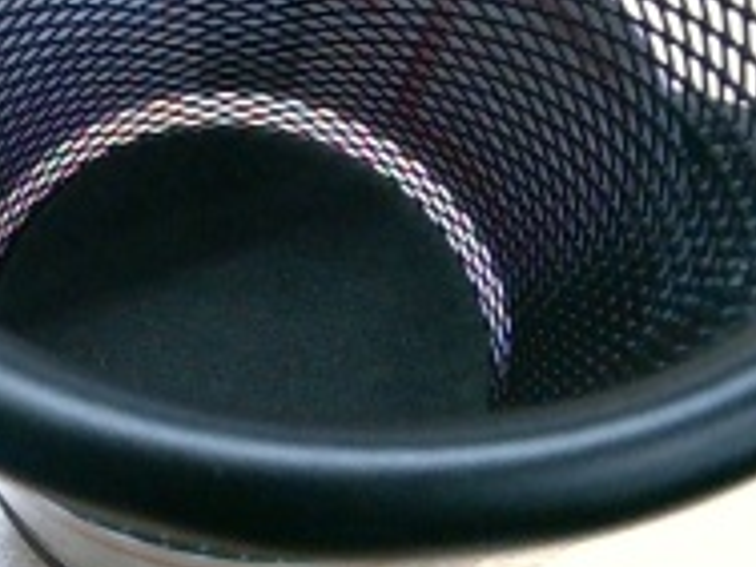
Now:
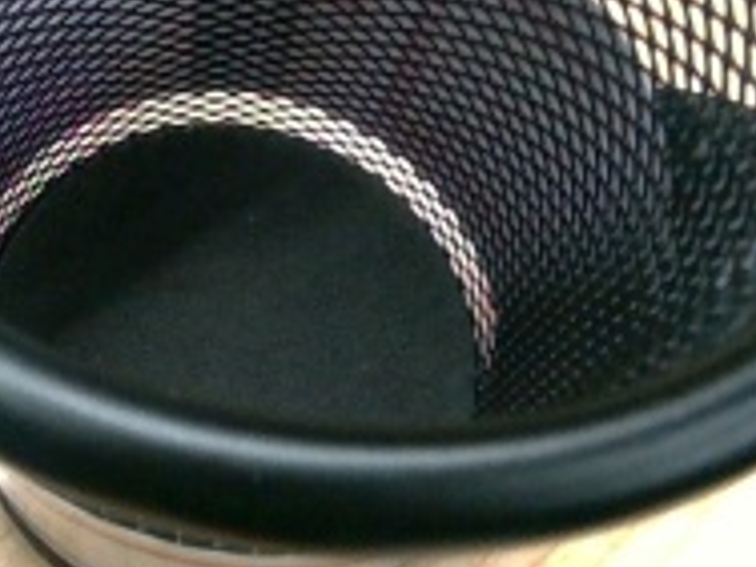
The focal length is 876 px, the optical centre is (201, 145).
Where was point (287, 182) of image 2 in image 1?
moved
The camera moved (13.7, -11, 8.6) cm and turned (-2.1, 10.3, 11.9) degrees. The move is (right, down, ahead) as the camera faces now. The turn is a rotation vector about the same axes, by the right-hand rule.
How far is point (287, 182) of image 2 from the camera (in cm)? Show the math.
Same point in image 1: it moved, so can't triangulate
Depth ≈ 15.0 cm
